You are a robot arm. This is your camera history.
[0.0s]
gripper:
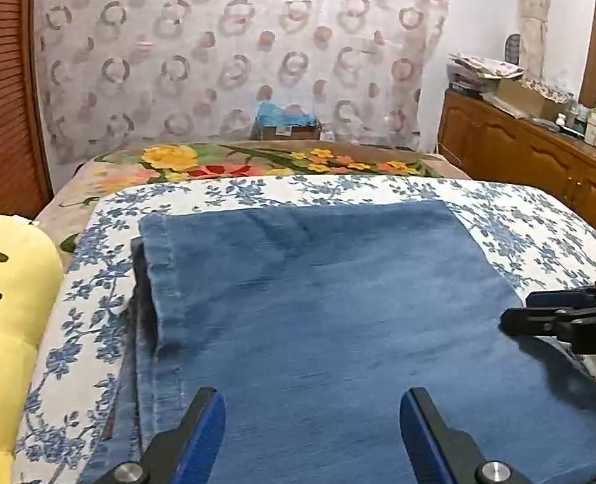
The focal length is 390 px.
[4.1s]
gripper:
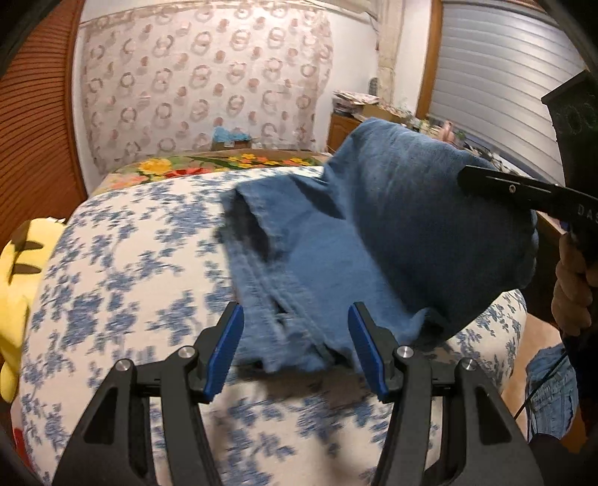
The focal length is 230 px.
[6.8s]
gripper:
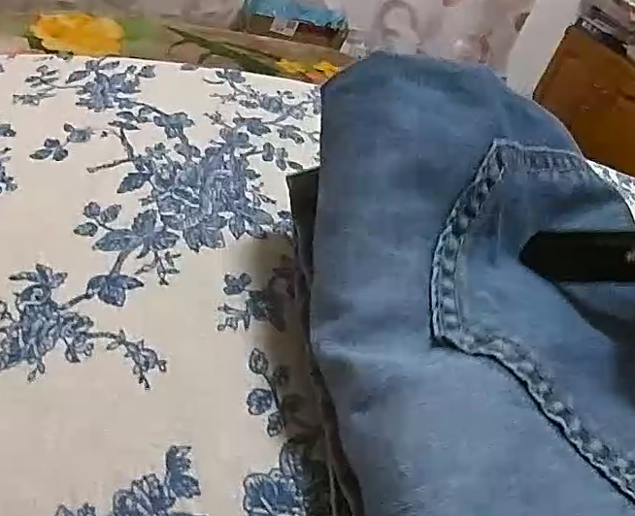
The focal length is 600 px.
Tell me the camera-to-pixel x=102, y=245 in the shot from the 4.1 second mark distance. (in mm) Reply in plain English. From the lens, pixel x=102, y=245 in the shot from the 4.1 second mark is about 219 mm away.
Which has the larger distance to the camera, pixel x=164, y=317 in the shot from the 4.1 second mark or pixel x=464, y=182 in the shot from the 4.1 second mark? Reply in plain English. Comparing pixel x=464, y=182 in the shot from the 4.1 second mark and pixel x=164, y=317 in the shot from the 4.1 second mark, the more distant object is pixel x=164, y=317 in the shot from the 4.1 second mark.
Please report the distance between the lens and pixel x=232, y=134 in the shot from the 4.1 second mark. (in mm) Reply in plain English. Seen from the camera, pixel x=232, y=134 in the shot from the 4.1 second mark lies at a depth of 1779 mm.
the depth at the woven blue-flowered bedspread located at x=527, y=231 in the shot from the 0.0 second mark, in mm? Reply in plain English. Measured from the camera, the woven blue-flowered bedspread located at x=527, y=231 in the shot from the 0.0 second mark is 425 mm away.
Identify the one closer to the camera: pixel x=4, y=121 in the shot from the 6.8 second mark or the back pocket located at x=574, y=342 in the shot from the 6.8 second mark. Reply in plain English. Between the back pocket located at x=574, y=342 in the shot from the 6.8 second mark and pixel x=4, y=121 in the shot from the 6.8 second mark, the nearer to the camera turns out to be the back pocket located at x=574, y=342 in the shot from the 6.8 second mark.
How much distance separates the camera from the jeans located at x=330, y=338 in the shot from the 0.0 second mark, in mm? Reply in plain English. Along the camera's viewing axis, the jeans located at x=330, y=338 in the shot from the 0.0 second mark is 208 mm out.
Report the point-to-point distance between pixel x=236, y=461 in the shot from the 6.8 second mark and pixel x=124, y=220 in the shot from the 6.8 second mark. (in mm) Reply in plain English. A string stretched from pixel x=236, y=461 in the shot from the 6.8 second mark to pixel x=124, y=220 in the shot from the 6.8 second mark would measure 109 mm.
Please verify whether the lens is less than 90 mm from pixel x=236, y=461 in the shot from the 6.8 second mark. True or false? False
